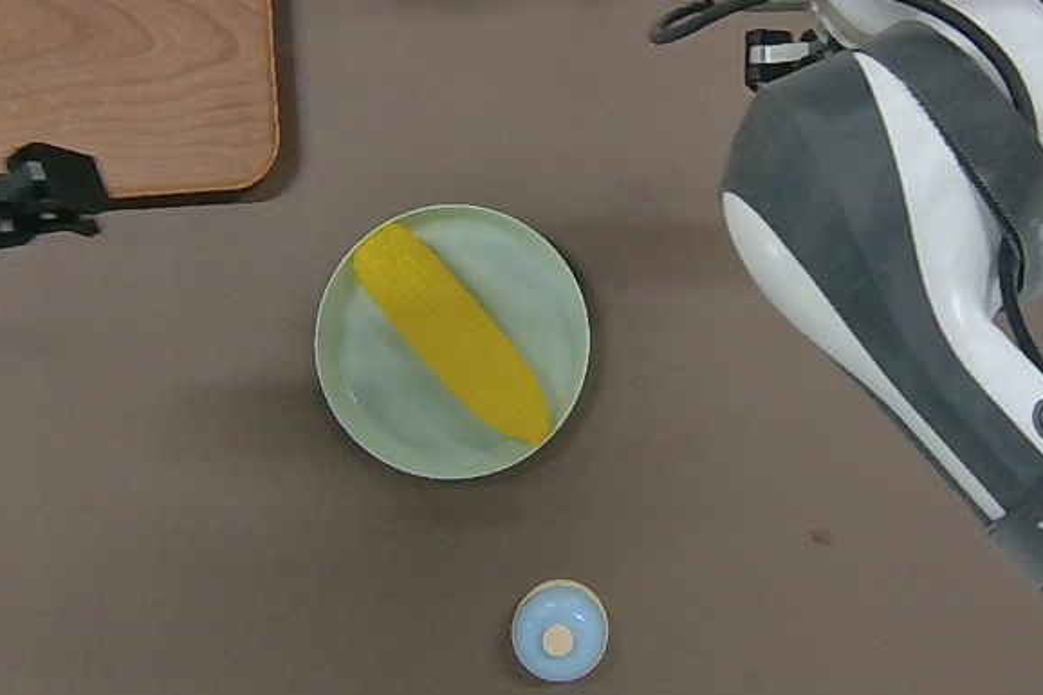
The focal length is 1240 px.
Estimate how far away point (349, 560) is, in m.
0.838
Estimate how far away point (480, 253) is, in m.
0.852
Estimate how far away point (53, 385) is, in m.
0.840
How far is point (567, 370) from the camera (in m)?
0.838
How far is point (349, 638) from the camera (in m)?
0.831
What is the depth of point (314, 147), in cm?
85.5
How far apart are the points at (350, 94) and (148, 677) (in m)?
0.414
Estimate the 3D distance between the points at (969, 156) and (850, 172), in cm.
3.6
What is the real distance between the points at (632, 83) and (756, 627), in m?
0.382
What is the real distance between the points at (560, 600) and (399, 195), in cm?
29.3
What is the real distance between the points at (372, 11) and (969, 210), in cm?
59.0
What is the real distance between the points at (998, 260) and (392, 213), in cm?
53.2
